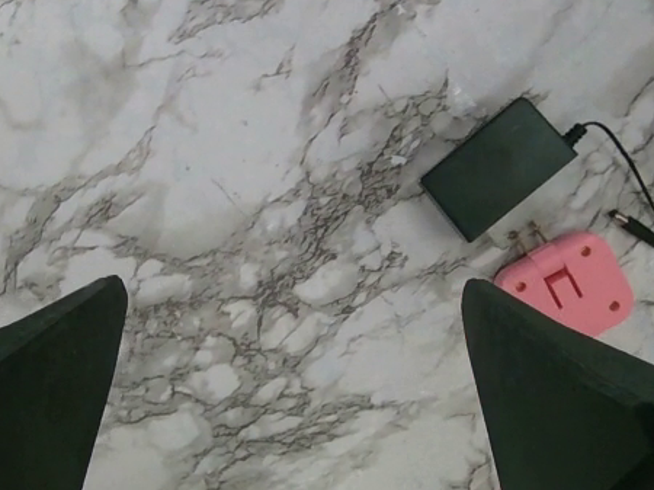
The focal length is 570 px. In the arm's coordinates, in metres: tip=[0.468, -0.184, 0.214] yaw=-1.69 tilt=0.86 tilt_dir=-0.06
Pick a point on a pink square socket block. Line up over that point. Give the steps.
Pink square socket block: at (570, 276)
Going straight down, the gripper lands at: (328, 244)
Error right in the image ≈ 0.135 m
Error up in the image ≈ -0.016 m
Image right, in the arm's axes = (cos(yaw), sin(yaw)) = (cos(-1.69), sin(-1.69)) = (-0.119, -0.993)
Image up, in the arm's axes = (-sin(yaw), cos(yaw)) = (0.993, -0.119)
Move = error right × image right + error up × image up = 0.135 × (-0.119, -0.993) + (-0.016) × (0.993, -0.119) = (-0.032, -0.132) m
Goal = tip + move = (0.468, -0.184) + (-0.032, -0.132) = (0.436, -0.316) m
Distance to move = √((-0.032)² + (-0.132)²) = 0.136 m
Lined up before moving (within 0.02 m)? 0.136 ≥ 0.02, so no
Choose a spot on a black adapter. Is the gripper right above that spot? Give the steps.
Black adapter: at (509, 156)
Going straight down, the gripper lands at: (328, 244)
Error right in the image ≈ 0.097 m
Error up in the image ≈ 0.049 m
Image right, in the arm's axes = (cos(yaw), sin(yaw)) = (cos(-1.69), sin(-1.69)) = (-0.119, -0.993)
Image up, in the arm's axes = (-sin(yaw), cos(yaw)) = (0.993, -0.119)
Move = error right × image right + error up × image up = 0.097 × (-0.119, -0.993) + 0.049 × (0.993, -0.119) = (0.037, -0.102) m
Goal = tip + move = (0.468, -0.184) + (0.037, -0.102) = (0.505, -0.286) m
Distance to move = √(0.037² + (-0.102)²) = 0.109 m
Lined up (within 0.02 m)? 0.109 ≥ 0.02, so no
